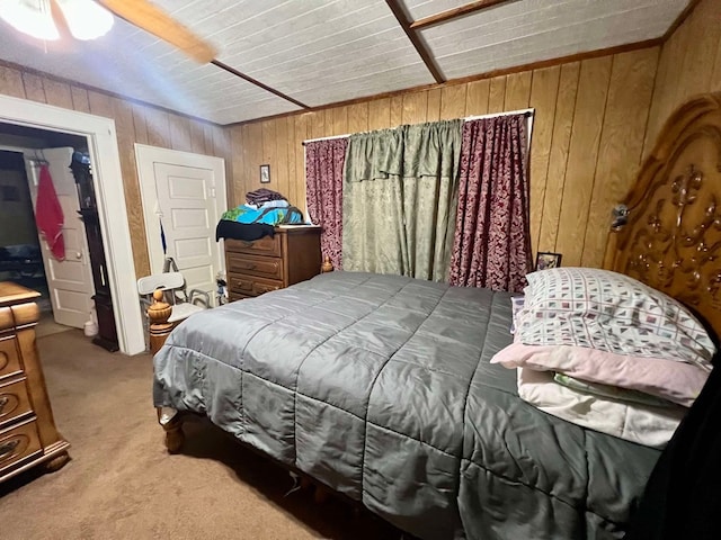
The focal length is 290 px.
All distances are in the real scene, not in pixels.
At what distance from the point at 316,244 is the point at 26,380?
2.07m

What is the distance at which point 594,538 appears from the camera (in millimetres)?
687

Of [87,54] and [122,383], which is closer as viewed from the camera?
[87,54]

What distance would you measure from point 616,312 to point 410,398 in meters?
0.74

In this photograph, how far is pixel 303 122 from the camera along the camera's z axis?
294cm

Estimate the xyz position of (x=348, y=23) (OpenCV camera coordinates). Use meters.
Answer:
(-0.06, -1.29, 1.54)

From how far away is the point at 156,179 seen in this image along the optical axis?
2822 mm

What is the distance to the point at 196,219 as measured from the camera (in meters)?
3.22

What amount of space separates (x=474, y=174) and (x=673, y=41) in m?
1.15

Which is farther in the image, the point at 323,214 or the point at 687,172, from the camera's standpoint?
the point at 323,214

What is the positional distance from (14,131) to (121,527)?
385 cm

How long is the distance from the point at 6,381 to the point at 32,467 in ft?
1.43

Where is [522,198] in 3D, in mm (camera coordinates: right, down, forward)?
(1157, -512, 2111)

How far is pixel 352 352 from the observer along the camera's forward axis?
112 centimetres

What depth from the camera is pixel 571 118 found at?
6.46ft

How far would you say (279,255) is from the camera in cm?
260

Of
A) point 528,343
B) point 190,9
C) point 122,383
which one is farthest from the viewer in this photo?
point 122,383

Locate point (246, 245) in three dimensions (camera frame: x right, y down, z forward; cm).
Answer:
(-107, -23, 277)

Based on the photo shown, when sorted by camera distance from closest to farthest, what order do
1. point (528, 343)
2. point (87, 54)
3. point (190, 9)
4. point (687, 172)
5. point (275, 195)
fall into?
point (528, 343), point (687, 172), point (190, 9), point (87, 54), point (275, 195)

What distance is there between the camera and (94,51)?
1.79 metres

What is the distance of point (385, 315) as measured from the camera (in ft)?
4.99

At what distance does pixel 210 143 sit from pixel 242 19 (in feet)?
6.93

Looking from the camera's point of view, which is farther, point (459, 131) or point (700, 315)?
point (459, 131)
